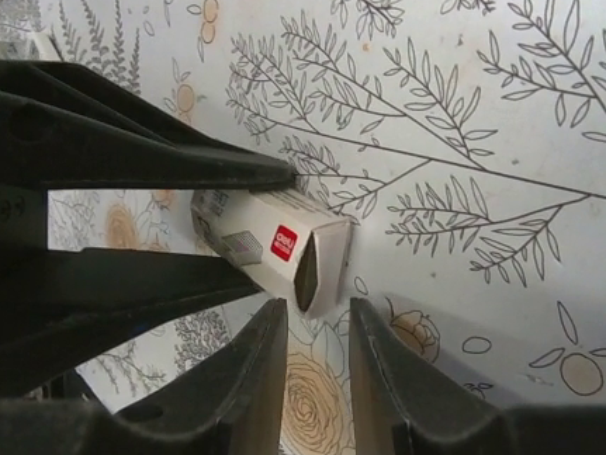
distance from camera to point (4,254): 164 millimeters
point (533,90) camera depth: 117 millimeters
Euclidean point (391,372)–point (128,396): 249 millimeters
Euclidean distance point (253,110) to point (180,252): 80 millimeters
